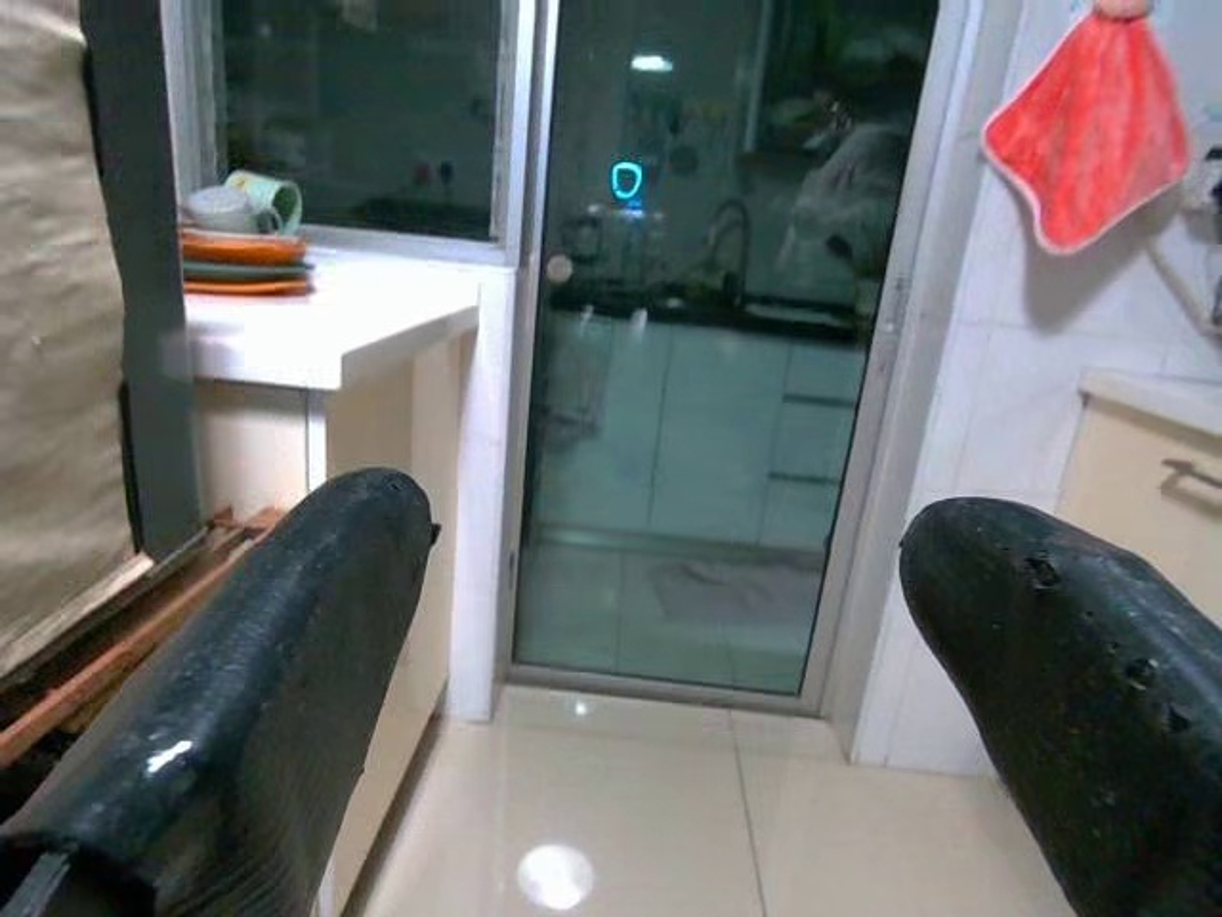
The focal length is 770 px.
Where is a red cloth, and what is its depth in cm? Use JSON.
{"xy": [1100, 125], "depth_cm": 84.0}
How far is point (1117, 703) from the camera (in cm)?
6.5
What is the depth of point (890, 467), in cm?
108.1
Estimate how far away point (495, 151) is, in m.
1.114
